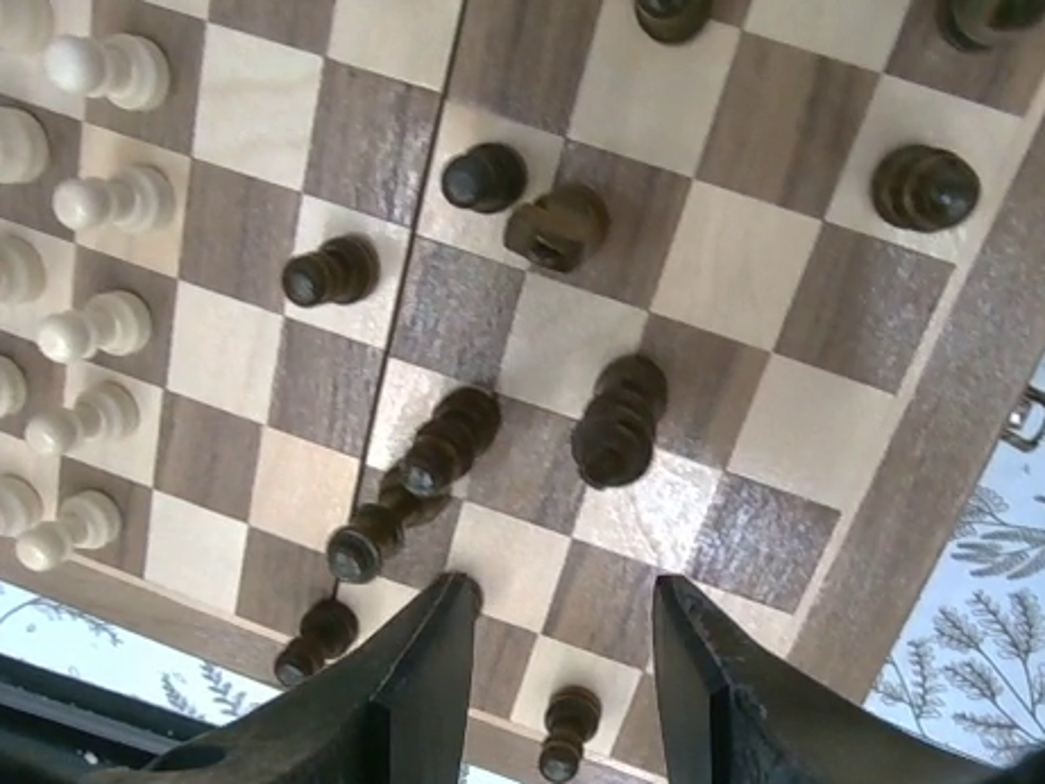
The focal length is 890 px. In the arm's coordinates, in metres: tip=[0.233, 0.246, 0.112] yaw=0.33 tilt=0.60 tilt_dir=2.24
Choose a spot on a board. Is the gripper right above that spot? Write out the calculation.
Board: at (846, 356)
Where the gripper would land: (629, 472)
Offset right in the image ≈ 0.050 m
Offset up in the image ≈ 0.031 m
Image right, in the arm's axes = (cos(yaw), sin(yaw)) = (cos(0.33), sin(0.33)) = (0.946, 0.324)
Image up, in the arm's axes = (-sin(yaw), cos(yaw)) = (-0.324, 0.946)
Move = offset right · image right + offset up · image up = 0.050 · (0.946, 0.324) + 0.031 · (-0.324, 0.946) = (0.037, 0.046) m
Goal = tip + move = (0.233, 0.246) + (0.037, 0.046) = (0.270, 0.292) m
Length of the move = √(0.037² + 0.046²) = 0.059 m
Lined up (within 0.02 m)? 0.059 ≥ 0.02, so no
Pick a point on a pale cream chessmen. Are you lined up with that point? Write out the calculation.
Pale cream chessmen: at (87, 522)
Where the gripper would land: (629, 472)
Offset right in the image ≈ -0.150 m
Offset up in the image ≈ -0.018 m
Image right, in the arm's axes = (cos(yaw), sin(yaw)) = (cos(0.33), sin(0.33)) = (0.946, 0.324)
Image up, in the arm's axes = (-sin(yaw), cos(yaw)) = (-0.324, 0.946)
Move = offset right · image right + offset up · image up = -0.150 · (0.946, 0.324) + (-0.018) · (-0.324, 0.946) = (-0.136, -0.066) m
Goal = tip + move = (0.233, 0.246) + (-0.136, -0.066) = (0.097, 0.180) m
Length of the move = √((-0.136)² + (-0.066)²) = 0.151 m
Lined up (within 0.02 m)? 0.151 ≥ 0.02, so no
